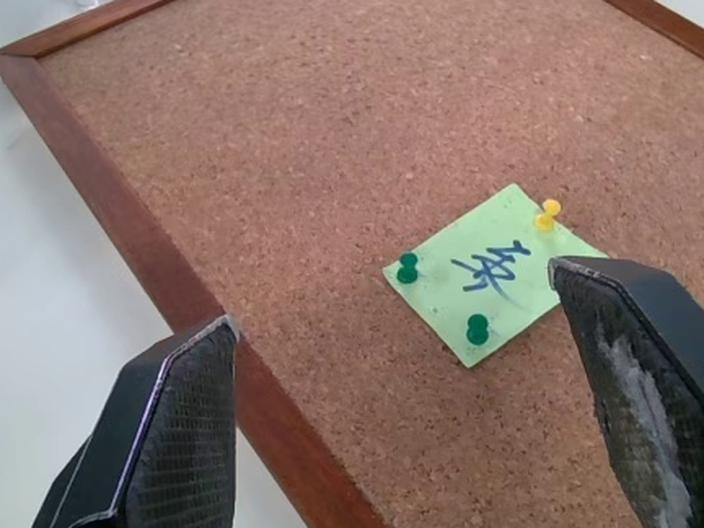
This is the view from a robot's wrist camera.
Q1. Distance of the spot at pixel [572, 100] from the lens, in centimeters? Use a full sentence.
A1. The camera sees the spot at pixel [572, 100] at a depth of 31 cm.

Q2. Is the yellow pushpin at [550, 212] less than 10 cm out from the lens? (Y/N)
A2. N

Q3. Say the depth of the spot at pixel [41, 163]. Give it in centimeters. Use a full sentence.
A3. The spot at pixel [41, 163] is at a depth of 28 cm.

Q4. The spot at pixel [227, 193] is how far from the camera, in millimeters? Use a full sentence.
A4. Relative to the camera, the spot at pixel [227, 193] sits at a depth of 266 mm.

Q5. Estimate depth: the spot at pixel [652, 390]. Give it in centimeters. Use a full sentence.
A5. Relative to the camera, the spot at pixel [652, 390] sits at a depth of 7 cm.

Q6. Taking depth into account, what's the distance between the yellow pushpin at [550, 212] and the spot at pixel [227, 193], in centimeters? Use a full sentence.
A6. In the real scene, the yellow pushpin at [550, 212] and the spot at pixel [227, 193] are separated by 13 cm, point to point.

